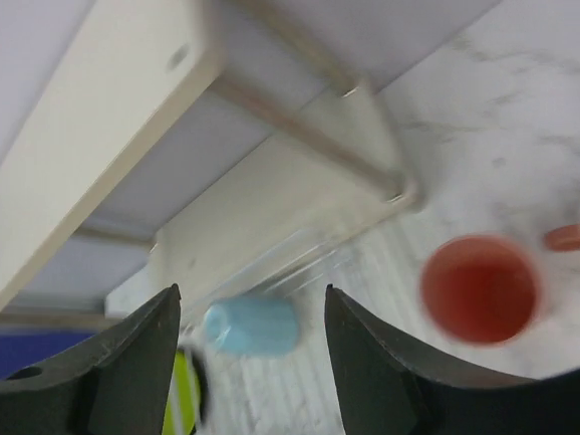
The arm sets a ruler down so it separates the light blue cup from the terracotta mug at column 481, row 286. Which side of the ruler is the terracotta mug on in the image, left or right?

Right

Which vertical edge of the picture, right or left, is nearest to the terracotta mug?

Right

